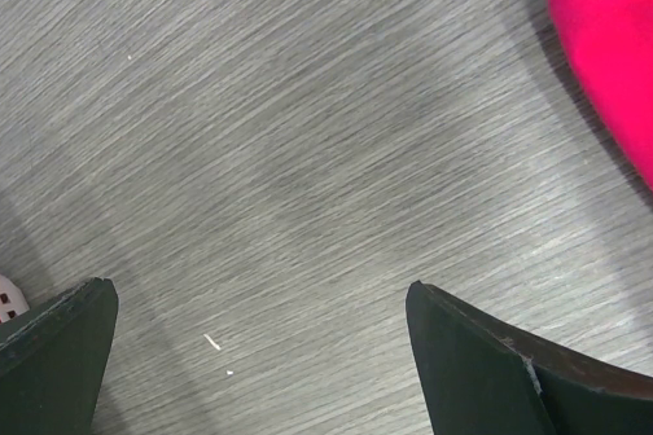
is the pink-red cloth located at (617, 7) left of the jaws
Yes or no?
no
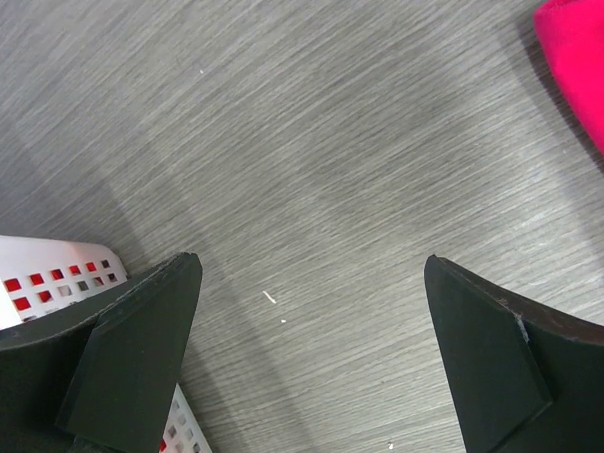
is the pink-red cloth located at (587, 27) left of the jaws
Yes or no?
no
